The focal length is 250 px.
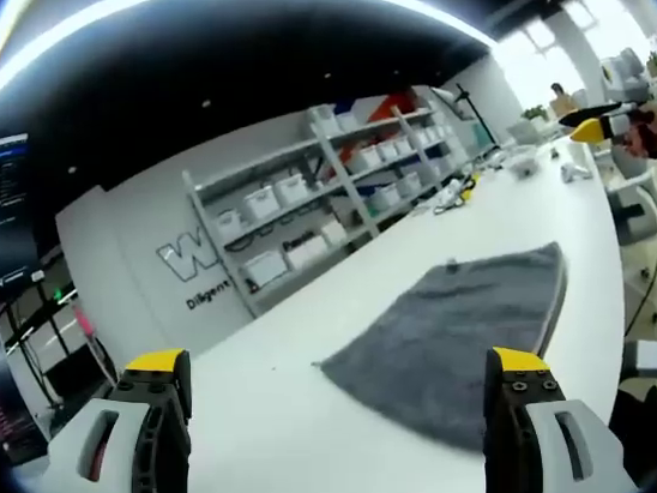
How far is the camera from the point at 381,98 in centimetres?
437.0

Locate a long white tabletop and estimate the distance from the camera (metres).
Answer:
(294, 424), 0.312 metres

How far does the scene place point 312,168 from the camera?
330.7 cm

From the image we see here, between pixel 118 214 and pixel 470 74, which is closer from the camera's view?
pixel 118 214

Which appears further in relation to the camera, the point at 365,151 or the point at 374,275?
the point at 365,151

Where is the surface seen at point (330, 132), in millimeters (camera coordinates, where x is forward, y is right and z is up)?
(2845, 17, 1363)

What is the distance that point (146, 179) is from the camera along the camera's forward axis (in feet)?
7.695

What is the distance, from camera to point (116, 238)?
2.054 meters

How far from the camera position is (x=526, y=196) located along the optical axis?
62.6 cm

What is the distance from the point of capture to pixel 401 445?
0.645 ft

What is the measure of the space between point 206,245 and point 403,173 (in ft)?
10.663

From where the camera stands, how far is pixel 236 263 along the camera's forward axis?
8.885 feet

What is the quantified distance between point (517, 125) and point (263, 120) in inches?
131.52

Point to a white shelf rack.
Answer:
[342,181]

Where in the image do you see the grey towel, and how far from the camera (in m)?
[454, 334], 0.321 m

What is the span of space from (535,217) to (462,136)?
5607mm

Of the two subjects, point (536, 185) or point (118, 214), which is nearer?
point (536, 185)

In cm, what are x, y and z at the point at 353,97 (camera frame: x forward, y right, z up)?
(394.9, 42.4, 262.5)

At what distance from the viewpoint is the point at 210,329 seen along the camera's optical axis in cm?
242.2

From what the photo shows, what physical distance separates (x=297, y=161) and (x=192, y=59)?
6.147ft
